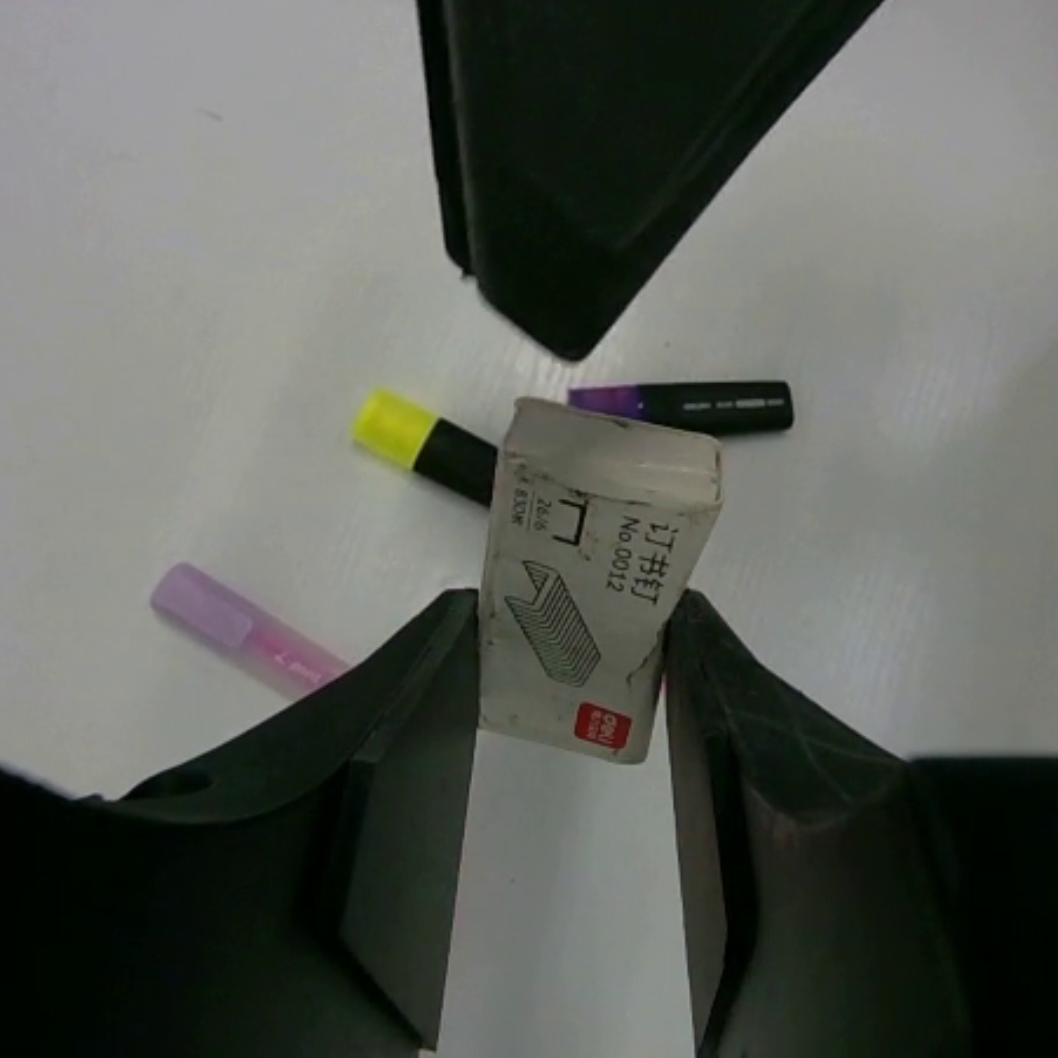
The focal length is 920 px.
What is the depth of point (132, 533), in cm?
39.6
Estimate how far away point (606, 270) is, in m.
0.084
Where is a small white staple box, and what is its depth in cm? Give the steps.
Location: (604, 571)
Endpoints: (483, 560), (676, 602)
Span in pixels = √((676 - 483)² + (602 - 560)²) = 198 px
True span ≈ 2.7 cm
Depth = focal length × true span / span in pixels = 920 × 2.7 / 198 = 12.5 cm
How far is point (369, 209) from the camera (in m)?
0.439
